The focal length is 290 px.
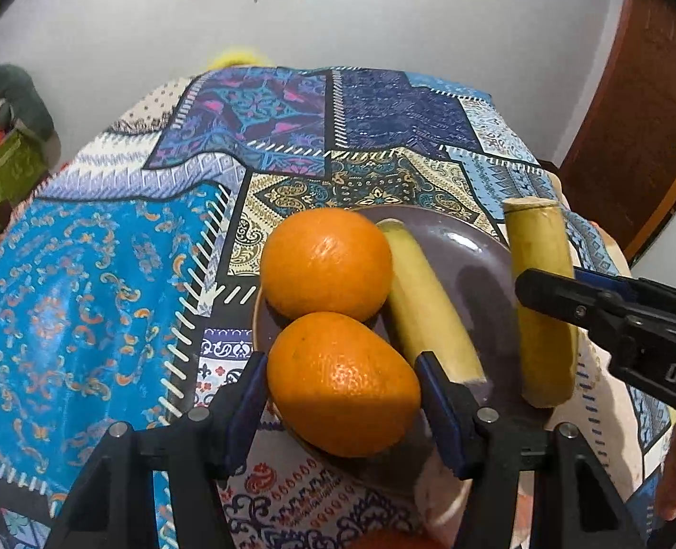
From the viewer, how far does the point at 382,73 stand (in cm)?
41.5

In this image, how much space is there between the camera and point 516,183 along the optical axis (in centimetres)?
32.6

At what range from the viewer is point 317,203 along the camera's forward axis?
244 millimetres

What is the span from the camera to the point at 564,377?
106 mm

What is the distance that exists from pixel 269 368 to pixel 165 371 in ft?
0.237

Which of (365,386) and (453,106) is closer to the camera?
(365,386)

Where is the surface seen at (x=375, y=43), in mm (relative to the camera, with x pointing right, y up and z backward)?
(146, 946, -916)

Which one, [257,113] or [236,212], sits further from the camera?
[257,113]

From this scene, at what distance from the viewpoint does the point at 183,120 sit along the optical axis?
269 millimetres

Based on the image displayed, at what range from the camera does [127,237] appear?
0.180 metres

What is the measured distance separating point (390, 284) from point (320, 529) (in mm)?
130

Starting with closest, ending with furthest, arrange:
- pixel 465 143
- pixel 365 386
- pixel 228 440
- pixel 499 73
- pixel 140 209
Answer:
pixel 228 440 → pixel 365 386 → pixel 140 209 → pixel 465 143 → pixel 499 73

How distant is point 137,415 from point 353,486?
0.119 meters

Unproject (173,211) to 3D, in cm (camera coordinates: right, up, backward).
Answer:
(-13.3, 5.1, -20.6)

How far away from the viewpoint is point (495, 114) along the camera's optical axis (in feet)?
1.282

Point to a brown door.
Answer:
(653, 118)

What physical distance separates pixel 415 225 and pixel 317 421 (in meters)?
0.167

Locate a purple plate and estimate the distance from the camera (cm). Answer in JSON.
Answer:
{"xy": [462, 256], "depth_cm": 20.3}

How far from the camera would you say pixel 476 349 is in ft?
0.534
